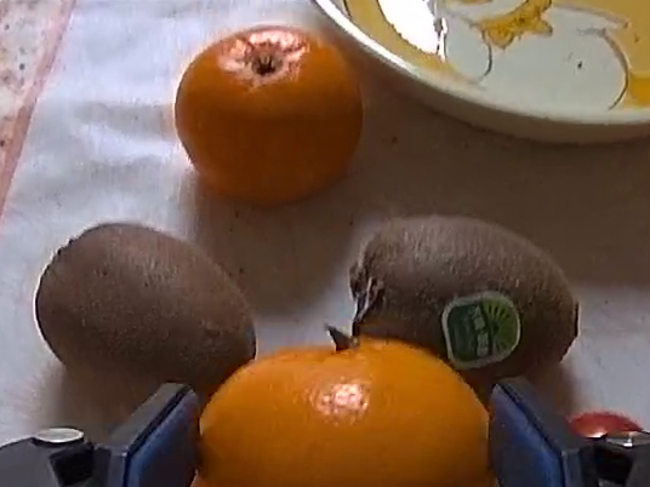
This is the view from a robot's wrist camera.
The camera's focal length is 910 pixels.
To approach the orange at pixel x=343, y=480 from the side away from the kiwi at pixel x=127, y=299, do I come in from the left or right, in the camera view? right
Suppose the orange at pixel x=343, y=480 was accidentally set down in the kiwi's spot. To return it, should it go left or right in this view? right
